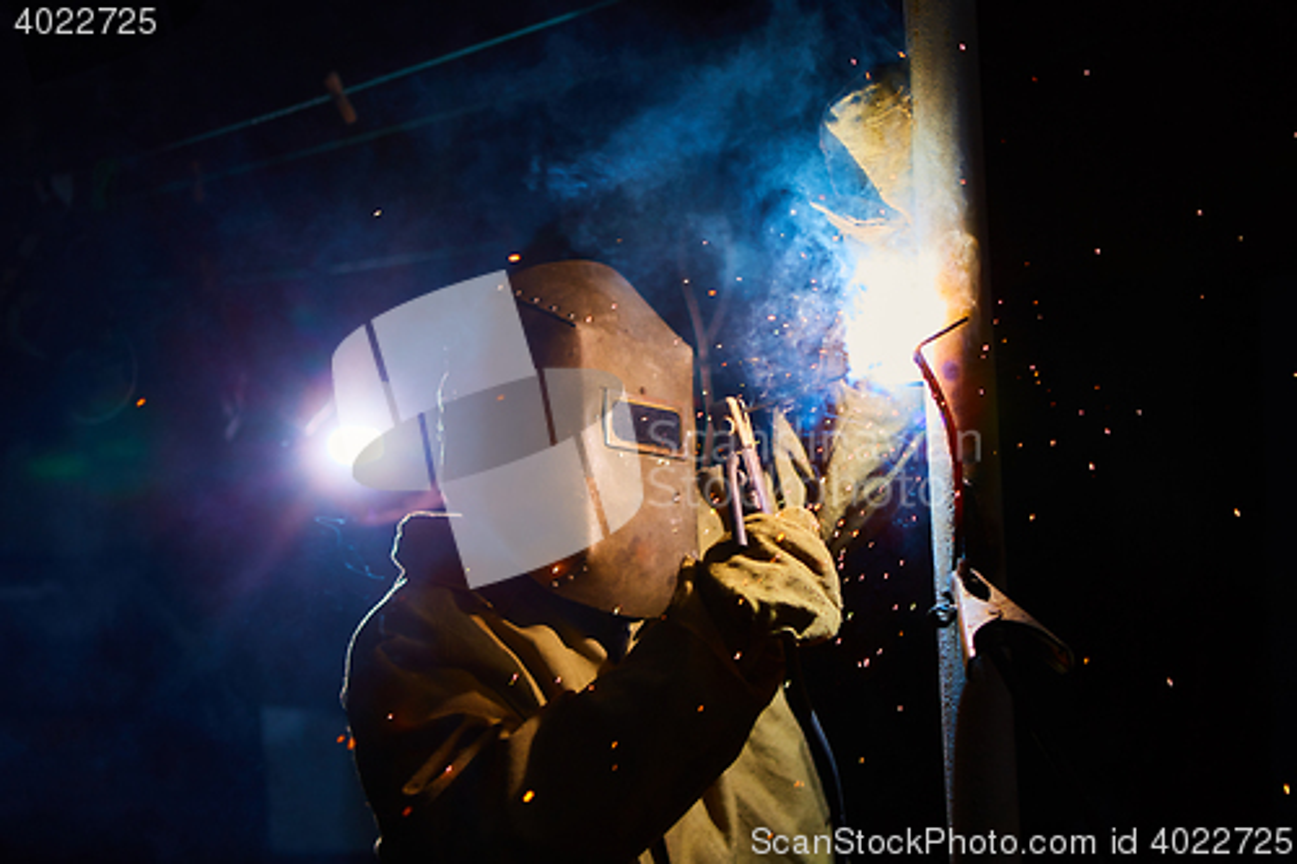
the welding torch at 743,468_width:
4 centimeters.
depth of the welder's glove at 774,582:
52 centimeters.
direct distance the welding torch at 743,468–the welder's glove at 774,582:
17 centimeters.
